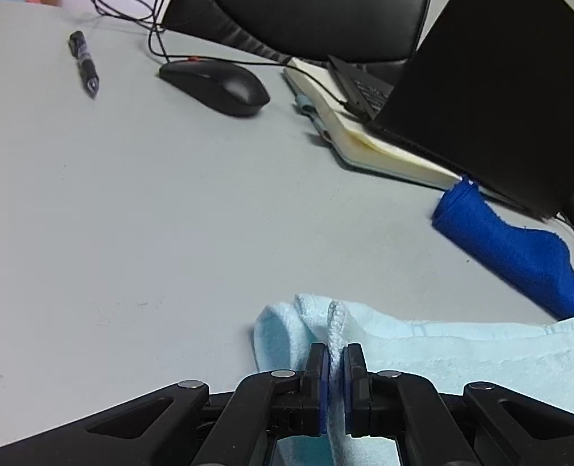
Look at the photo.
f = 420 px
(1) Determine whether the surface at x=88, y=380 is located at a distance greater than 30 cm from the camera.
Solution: Nope.
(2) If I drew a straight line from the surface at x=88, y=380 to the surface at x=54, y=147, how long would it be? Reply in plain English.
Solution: Roughly 16.0 cm.
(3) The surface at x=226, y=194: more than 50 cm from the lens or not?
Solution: Nope.
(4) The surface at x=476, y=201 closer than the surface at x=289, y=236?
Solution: Nope.
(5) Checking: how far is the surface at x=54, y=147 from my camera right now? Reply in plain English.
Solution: I'd estimate 23.9 cm.
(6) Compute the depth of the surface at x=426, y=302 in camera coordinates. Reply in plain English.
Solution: Maybe 26.7 cm.
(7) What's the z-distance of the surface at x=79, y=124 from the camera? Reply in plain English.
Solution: Estimated at 26.7 cm.
